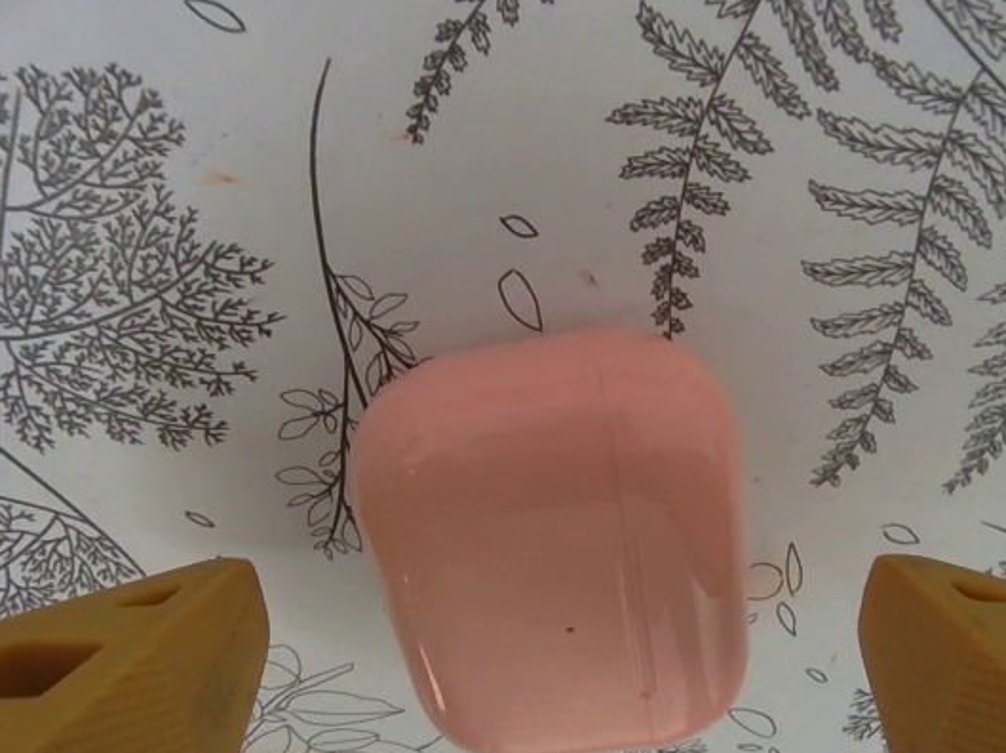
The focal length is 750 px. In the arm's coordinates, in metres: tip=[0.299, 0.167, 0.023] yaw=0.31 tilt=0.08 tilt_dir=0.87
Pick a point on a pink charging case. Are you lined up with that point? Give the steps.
Pink charging case: pixel (548, 542)
Where the gripper would land: (563, 594)
Error right in the image ≈ -0.002 m
Error up in the image ≈ 0.012 m
Image right, in the arm's axes = (cos(yaw), sin(yaw)) = (cos(0.31), sin(0.31)) = (0.952, 0.305)
Image up, in the arm's axes = (-sin(yaw), cos(yaw)) = (-0.305, 0.952)
Move = error right × image right + error up × image up = -0.002 × (0.952, 0.305) + 0.012 × (-0.305, 0.952) = (-0.006, 0.011) m
Target = tip + move = (0.299, 0.167) + (-0.006, 0.011) = (0.293, 0.178) m
Length of the move = √((-0.006)² + 0.011²) = 0.013 m
Lined up (within 0.02 m)? 0.013 < 0.02, so yes
